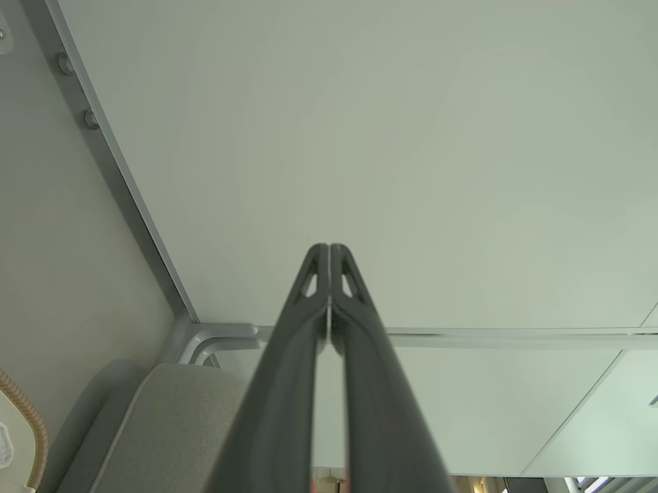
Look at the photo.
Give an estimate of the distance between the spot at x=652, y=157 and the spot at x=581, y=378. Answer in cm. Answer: 68.8 cm
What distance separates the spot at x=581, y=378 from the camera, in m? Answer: 0.951 m
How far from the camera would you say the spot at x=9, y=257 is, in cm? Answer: 46.5 cm
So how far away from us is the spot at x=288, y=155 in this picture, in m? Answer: 0.582 m
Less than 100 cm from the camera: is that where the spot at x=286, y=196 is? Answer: Yep
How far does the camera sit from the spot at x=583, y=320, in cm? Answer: 81.6 cm
